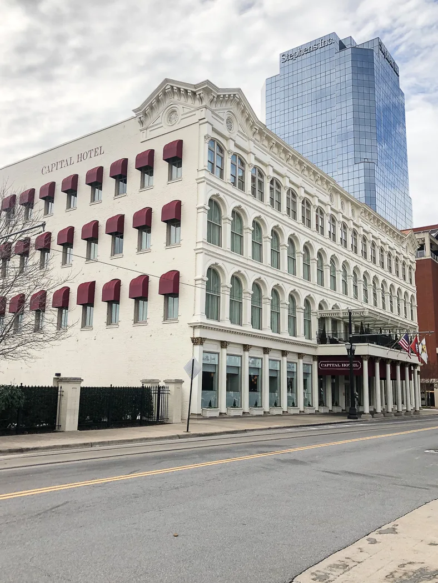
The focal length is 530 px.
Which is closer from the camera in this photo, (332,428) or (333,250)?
(332,428)

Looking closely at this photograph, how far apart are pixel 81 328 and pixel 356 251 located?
2818 centimetres

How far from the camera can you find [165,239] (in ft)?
106

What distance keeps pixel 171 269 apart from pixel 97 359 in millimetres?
8209

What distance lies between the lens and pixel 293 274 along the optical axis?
134 ft

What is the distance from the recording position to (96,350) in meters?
34.7

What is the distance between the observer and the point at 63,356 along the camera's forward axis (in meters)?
36.8

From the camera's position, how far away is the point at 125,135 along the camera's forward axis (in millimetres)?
36344

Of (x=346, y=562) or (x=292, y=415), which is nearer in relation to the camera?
(x=346, y=562)

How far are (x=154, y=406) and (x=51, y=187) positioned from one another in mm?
22763

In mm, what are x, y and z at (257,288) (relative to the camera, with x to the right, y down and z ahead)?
(2659, -210, 36500)

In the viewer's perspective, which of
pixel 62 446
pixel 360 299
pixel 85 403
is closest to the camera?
pixel 62 446

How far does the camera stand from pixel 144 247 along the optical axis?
3369 cm

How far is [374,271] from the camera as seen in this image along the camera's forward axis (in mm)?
54719

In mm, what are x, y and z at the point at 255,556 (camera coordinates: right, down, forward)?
(397, 2841, 5688)

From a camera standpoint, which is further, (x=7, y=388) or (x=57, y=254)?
(x=57, y=254)

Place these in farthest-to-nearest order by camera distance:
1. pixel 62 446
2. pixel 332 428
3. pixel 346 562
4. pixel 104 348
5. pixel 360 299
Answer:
1. pixel 360 299
2. pixel 104 348
3. pixel 332 428
4. pixel 62 446
5. pixel 346 562

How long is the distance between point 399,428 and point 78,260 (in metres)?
24.0

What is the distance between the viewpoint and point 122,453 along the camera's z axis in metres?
14.1

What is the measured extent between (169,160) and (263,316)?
12.0m

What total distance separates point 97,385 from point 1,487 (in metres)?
25.3

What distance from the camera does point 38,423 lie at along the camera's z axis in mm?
18719

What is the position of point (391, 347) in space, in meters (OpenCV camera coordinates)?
(14.78, 4.78, 45.41)
